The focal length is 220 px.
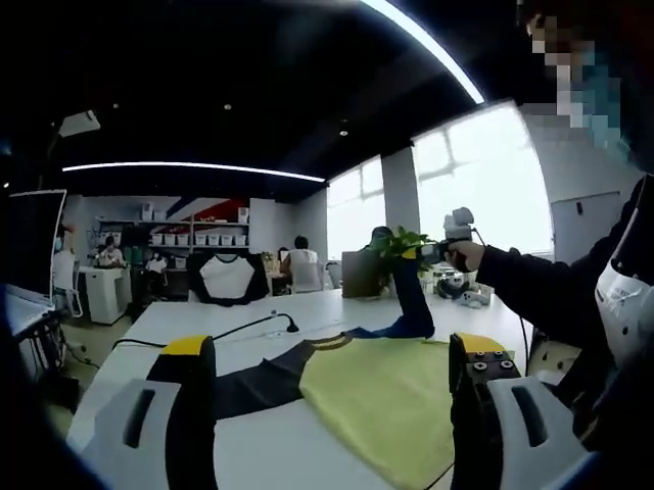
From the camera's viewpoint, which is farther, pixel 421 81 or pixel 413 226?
pixel 413 226

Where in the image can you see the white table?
(255, 449)

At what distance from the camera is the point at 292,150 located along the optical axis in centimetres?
344.6

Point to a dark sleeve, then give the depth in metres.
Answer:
(255, 383), 0.302 metres

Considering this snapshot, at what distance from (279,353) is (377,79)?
8.250 feet

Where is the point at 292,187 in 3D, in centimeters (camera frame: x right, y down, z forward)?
(-103.4, -138.3, 519.0)

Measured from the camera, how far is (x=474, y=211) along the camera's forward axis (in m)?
2.134

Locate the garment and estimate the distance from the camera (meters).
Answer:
(384, 383), 0.306 meters

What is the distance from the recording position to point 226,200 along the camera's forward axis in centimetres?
496.3

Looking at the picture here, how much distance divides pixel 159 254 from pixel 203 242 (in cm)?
116.4

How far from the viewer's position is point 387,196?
324.6 cm

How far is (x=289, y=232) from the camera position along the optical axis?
562.5 centimetres

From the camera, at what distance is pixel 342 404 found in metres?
0.252

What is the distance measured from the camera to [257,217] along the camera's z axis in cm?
517.3

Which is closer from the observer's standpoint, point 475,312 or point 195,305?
point 475,312

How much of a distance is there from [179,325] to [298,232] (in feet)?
17.363

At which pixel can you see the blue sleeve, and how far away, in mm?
[412,296], 514 mm

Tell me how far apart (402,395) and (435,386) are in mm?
63

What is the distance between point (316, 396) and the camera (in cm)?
26.9

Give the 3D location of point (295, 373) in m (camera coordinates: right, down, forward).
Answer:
(-0.073, 0.248, 0.349)

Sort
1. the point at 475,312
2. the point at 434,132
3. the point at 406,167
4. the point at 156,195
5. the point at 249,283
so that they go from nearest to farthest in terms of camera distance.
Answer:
the point at 475,312 → the point at 249,283 → the point at 434,132 → the point at 406,167 → the point at 156,195
